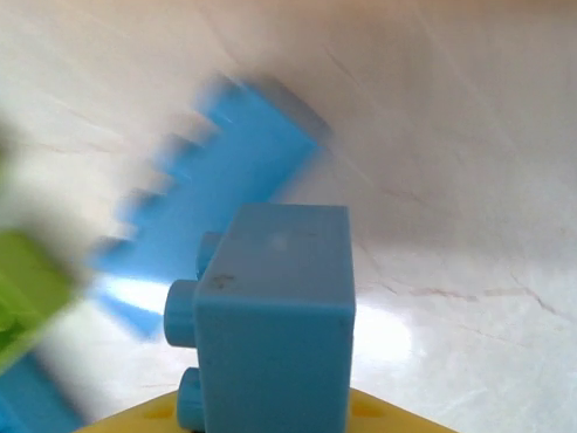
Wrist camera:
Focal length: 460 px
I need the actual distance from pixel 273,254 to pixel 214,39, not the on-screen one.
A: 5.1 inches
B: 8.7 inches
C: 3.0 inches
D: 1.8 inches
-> C
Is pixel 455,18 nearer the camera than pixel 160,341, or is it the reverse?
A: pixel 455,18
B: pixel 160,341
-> A
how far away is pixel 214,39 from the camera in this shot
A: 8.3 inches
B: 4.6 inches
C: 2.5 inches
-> B
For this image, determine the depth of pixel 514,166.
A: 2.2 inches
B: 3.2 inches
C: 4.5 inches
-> C
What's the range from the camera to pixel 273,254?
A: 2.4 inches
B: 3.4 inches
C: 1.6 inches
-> A
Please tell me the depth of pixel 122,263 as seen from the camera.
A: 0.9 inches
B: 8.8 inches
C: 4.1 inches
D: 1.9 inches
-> C
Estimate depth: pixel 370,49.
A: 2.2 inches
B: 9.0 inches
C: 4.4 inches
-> C
